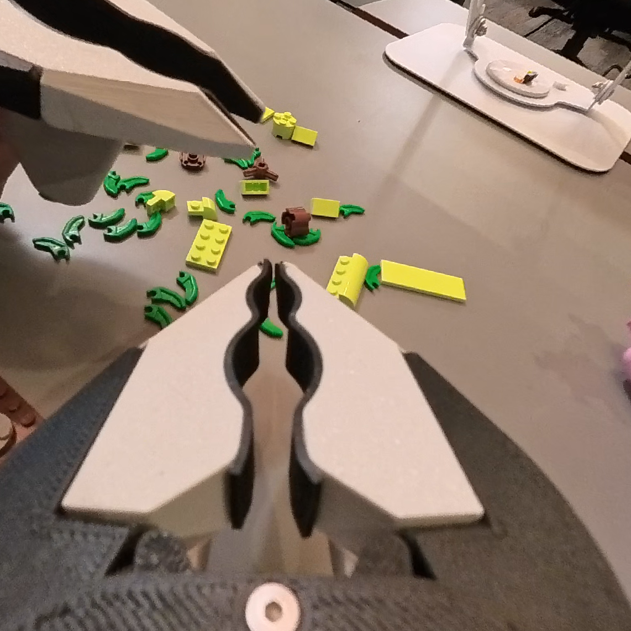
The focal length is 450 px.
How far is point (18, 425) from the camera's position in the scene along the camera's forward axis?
0.500 feet

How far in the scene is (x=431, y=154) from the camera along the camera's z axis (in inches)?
13.37

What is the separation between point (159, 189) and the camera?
24.4 cm

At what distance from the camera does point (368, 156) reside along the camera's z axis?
0.317m

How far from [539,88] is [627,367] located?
308 millimetres

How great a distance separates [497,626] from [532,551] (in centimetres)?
1.5

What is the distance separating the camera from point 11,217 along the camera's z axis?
0.668 feet

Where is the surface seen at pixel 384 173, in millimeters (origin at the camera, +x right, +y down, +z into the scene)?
(45, -99, 310)

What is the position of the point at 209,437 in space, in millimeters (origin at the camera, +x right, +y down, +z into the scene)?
(-18, 20, 75)

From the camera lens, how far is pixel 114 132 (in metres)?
0.123

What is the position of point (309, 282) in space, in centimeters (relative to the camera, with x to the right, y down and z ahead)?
(-0.2, -1.0, 12.0)

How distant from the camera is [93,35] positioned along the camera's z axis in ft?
0.454

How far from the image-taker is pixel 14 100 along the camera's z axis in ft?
0.354

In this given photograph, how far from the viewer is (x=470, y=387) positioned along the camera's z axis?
0.728ft
